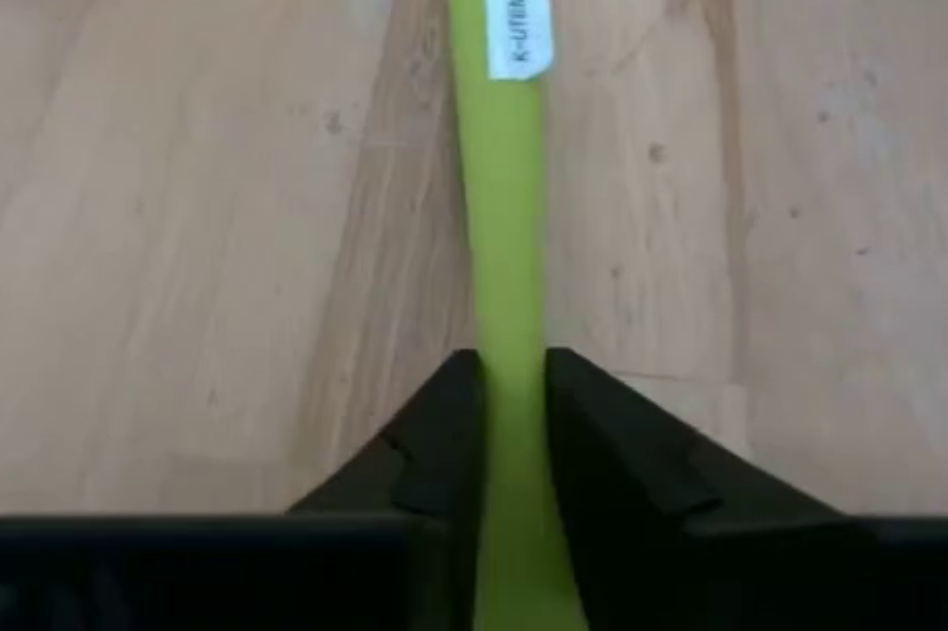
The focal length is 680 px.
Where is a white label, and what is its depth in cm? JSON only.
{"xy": [516, 17], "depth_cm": 12.1}
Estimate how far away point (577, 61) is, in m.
0.122
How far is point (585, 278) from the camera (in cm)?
10.9
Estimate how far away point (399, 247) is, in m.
0.113
